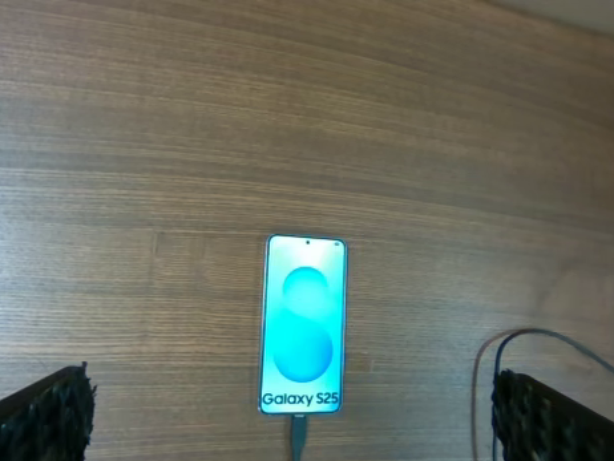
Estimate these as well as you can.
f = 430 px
Q: check: width of the phone at (305, 311) < 10 centimetres? (yes/no)
A: Yes.
Q: How far into the scene is the phone at (305, 311), counting from the camera?
A: 36.2 centimetres.
Q: Figure out the length of the phone at (305, 311).
A: 14.5 centimetres.
